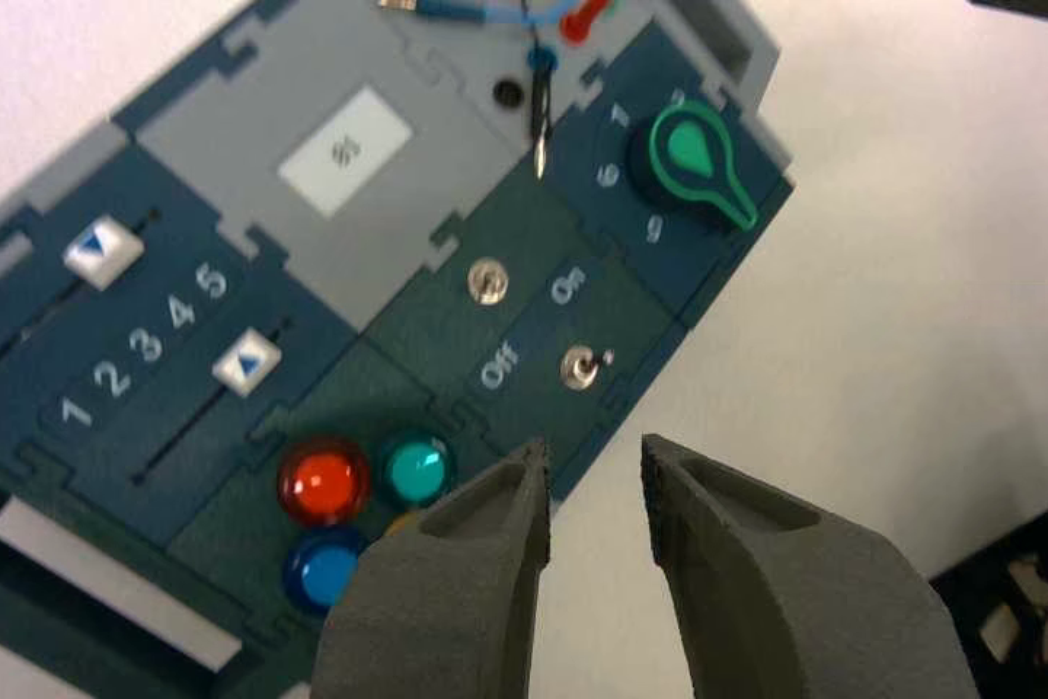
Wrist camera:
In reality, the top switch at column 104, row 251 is 21 mm wide.
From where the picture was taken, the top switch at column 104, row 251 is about 201 mm away.
